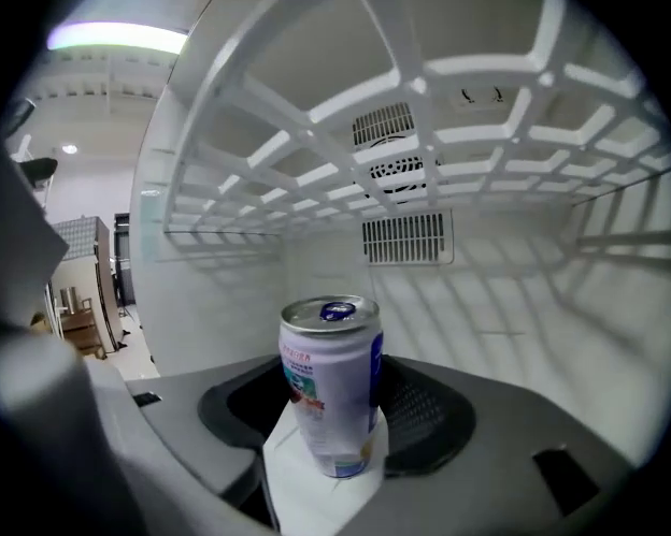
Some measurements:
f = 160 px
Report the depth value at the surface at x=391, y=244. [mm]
169 millimetres

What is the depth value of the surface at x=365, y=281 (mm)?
193 millimetres

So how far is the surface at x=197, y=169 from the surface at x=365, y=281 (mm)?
247 millimetres

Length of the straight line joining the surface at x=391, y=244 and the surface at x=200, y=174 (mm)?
240 millimetres

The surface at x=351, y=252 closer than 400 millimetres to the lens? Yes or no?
yes

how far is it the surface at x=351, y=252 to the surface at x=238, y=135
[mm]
233 millimetres

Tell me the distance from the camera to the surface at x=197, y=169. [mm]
141 millimetres

